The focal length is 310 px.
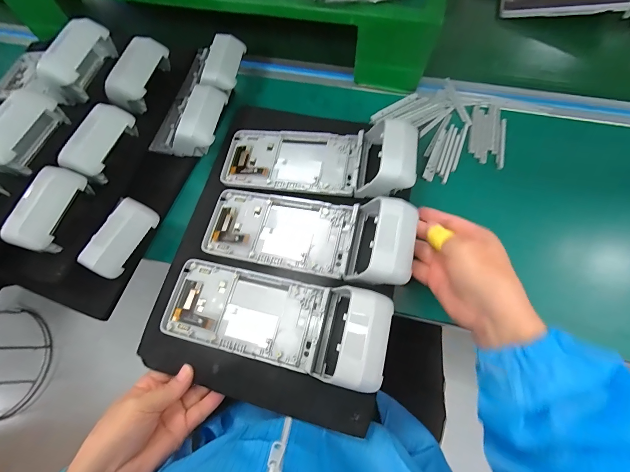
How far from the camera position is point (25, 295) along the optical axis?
3.572ft

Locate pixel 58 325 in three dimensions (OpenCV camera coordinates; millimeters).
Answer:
(-884, 309, 1083)

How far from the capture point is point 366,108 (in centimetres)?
46.3

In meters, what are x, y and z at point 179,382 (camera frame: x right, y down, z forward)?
(-0.131, 0.141, 0.302)

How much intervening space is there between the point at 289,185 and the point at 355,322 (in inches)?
7.23

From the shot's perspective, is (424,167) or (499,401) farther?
(424,167)

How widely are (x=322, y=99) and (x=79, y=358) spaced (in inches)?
47.10

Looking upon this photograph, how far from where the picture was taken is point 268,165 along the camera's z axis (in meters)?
0.385

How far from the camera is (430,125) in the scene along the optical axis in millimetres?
414

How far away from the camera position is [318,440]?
265 mm

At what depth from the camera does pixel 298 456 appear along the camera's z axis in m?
0.240

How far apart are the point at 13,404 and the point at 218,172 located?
1.284 m

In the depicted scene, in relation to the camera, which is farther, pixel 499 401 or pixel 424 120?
pixel 424 120

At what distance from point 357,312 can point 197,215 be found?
228mm

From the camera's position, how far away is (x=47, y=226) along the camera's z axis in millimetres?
289

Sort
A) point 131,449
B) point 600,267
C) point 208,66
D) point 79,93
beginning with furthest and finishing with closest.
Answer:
point 600,267 > point 208,66 > point 79,93 > point 131,449

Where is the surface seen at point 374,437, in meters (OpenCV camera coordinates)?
(0.052, 0.178, 0.278)

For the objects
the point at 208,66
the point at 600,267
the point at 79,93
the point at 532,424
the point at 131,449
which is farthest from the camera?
the point at 600,267

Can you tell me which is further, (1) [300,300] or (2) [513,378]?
(1) [300,300]

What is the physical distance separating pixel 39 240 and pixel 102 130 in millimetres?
122

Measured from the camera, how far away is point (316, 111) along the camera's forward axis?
1.546 ft

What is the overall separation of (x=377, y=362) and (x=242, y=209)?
221 millimetres

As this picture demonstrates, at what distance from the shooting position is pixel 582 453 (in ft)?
0.629
